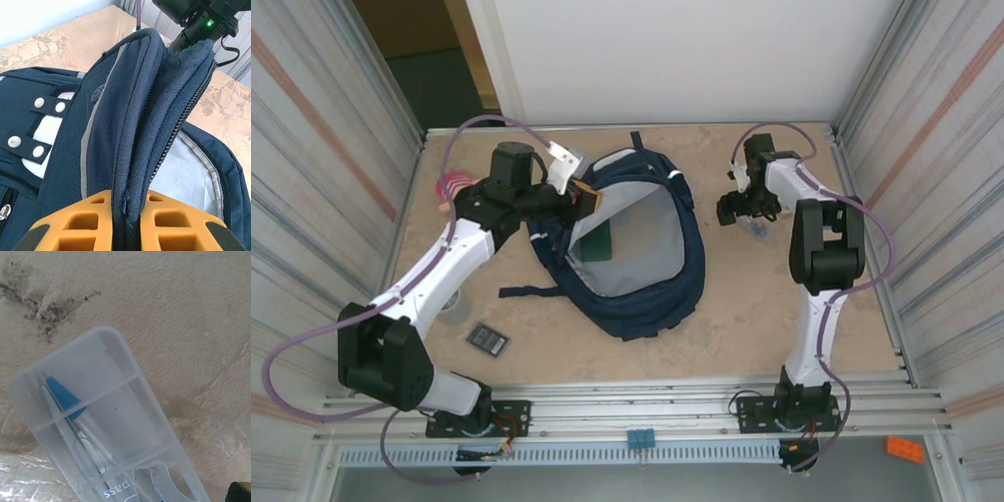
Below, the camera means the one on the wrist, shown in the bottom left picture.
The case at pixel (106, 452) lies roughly 20mm from the fingertips.
